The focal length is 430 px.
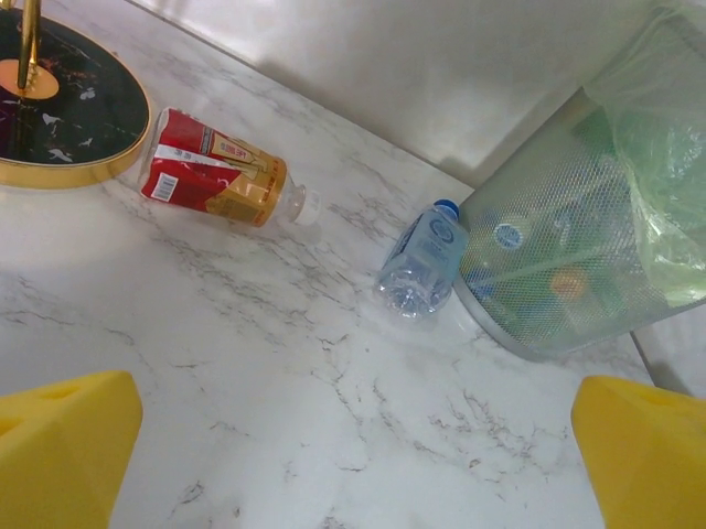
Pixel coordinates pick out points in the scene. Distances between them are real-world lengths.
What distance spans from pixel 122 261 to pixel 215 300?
63 mm

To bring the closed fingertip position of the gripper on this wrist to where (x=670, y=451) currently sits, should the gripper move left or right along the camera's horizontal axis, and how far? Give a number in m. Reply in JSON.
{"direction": "right", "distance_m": 0.050}

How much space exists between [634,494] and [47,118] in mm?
347

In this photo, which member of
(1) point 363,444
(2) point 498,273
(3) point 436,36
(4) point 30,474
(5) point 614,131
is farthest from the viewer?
(3) point 436,36

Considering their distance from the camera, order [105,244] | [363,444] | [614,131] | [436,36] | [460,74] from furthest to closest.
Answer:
[460,74] > [436,36] > [614,131] > [363,444] > [105,244]

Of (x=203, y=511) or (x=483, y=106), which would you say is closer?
(x=203, y=511)

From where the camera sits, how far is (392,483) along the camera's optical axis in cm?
29.7

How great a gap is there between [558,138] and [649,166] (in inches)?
3.78

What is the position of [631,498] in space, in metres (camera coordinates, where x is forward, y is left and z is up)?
(0.077, -0.050, -0.043)

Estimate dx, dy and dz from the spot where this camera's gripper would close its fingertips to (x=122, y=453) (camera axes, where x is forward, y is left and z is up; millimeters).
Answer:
(-5, 49, -11)

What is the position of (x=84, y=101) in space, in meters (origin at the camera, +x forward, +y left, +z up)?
(0.301, 0.188, 0.113)

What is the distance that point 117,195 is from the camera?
299mm

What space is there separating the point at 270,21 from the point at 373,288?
0.993 ft

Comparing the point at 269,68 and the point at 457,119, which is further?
the point at 457,119

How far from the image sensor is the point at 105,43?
373 millimetres

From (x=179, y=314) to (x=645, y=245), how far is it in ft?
1.136

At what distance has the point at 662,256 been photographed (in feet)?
1.072

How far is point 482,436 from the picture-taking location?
37.1cm

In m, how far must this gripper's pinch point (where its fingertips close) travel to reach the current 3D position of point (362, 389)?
0.241

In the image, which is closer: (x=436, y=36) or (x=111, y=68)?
(x=111, y=68)

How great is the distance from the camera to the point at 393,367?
0.356m

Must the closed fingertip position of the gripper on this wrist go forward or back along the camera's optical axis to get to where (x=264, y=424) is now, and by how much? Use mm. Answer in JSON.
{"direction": "forward", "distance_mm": 174}

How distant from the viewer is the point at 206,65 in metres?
0.437

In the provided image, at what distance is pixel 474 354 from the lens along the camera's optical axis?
0.427 metres

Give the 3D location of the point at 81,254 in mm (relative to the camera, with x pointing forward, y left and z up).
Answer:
(263, 166, 5)

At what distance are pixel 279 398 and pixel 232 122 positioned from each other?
26.4 cm

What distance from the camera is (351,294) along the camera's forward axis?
1.229ft
